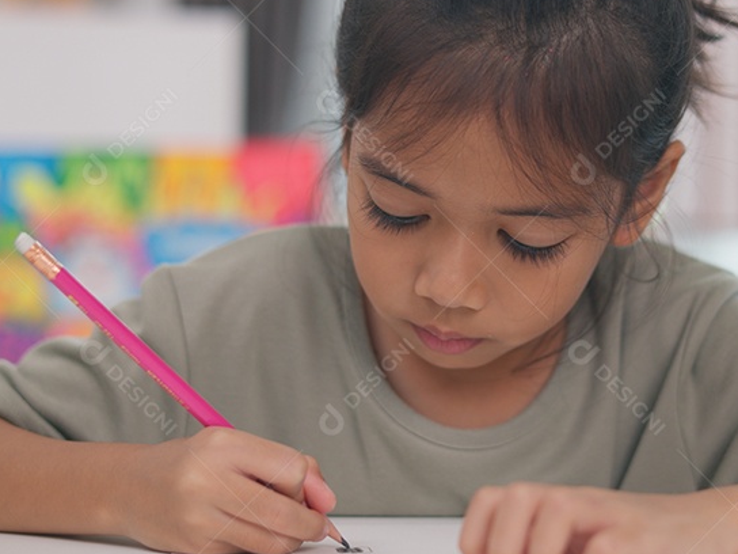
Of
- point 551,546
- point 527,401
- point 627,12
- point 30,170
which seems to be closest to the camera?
point 551,546

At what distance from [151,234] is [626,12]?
1.94 m

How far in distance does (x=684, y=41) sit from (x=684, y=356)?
0.25 metres

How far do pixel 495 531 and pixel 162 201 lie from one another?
2.18 m

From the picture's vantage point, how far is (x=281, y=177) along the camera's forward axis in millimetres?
2779

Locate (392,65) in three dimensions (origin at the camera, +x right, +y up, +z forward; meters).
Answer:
(0.02, 0.14, 0.84)

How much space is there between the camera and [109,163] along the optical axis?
107 inches

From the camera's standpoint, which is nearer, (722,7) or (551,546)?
(551,546)

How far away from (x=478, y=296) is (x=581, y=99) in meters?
0.15

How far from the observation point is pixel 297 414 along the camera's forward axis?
40.4 inches

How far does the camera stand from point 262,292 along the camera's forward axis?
3.43 ft

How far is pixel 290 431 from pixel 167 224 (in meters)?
1.73

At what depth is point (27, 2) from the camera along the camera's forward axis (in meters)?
3.03

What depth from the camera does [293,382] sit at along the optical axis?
1031 mm

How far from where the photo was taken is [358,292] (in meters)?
1.05

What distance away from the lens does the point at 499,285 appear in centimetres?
82

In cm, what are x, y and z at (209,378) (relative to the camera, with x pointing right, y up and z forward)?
(-13, -8, 103)

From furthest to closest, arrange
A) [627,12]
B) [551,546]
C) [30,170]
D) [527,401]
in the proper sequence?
[30,170] > [527,401] > [627,12] > [551,546]

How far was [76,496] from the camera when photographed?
79cm

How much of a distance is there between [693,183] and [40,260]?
2323 mm

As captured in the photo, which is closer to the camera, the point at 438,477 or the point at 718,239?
the point at 438,477

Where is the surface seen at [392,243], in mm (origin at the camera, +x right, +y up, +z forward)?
(16, 22, 839)
